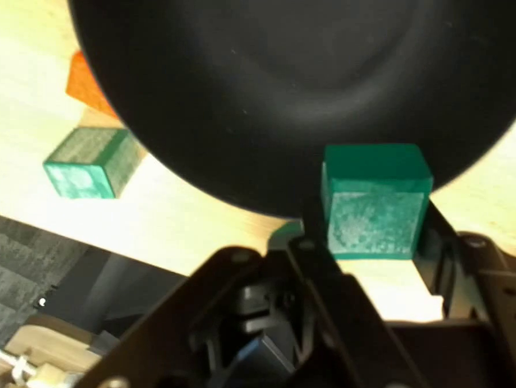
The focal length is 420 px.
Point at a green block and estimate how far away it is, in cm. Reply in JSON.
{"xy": [375, 201], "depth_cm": 13.1}
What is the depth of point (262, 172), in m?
0.215
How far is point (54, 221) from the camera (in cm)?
33.4
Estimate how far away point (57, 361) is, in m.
0.913
